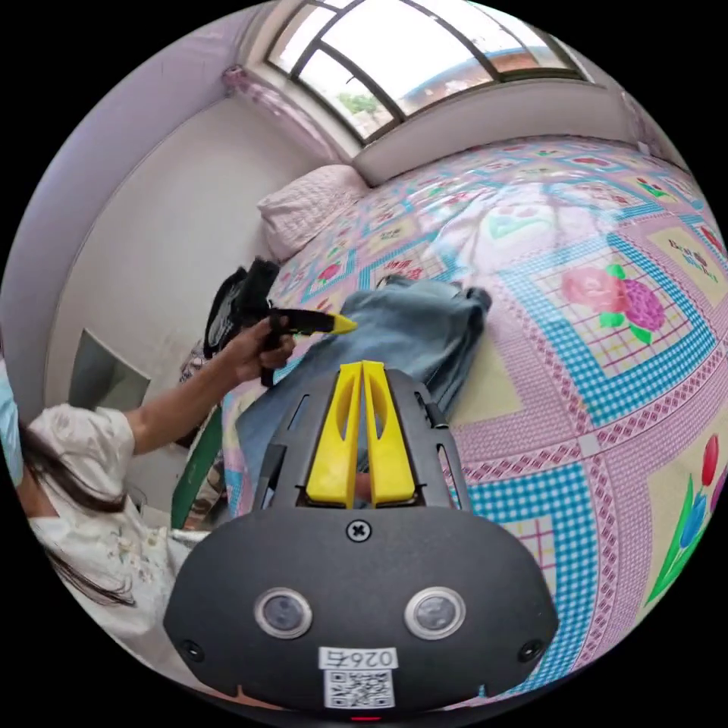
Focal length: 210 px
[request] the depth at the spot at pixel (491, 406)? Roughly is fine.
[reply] It's about 19 cm away.
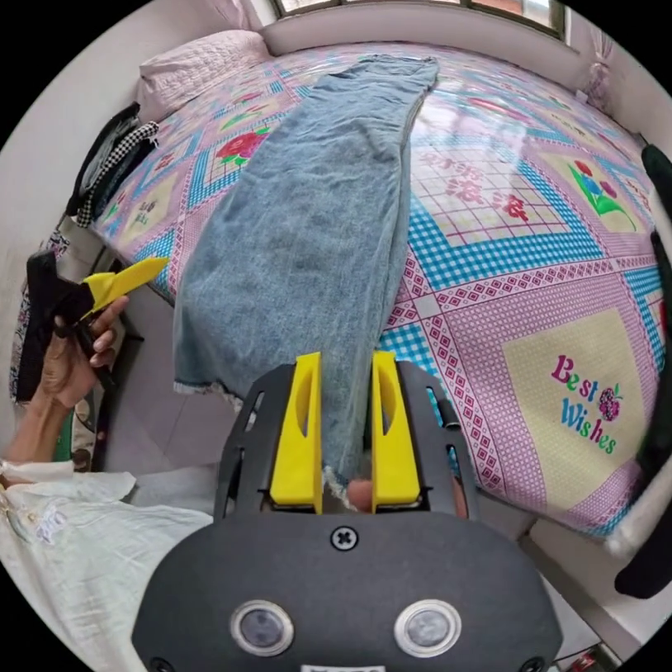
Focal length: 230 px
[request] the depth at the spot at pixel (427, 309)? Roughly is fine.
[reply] It's about 19 cm away.
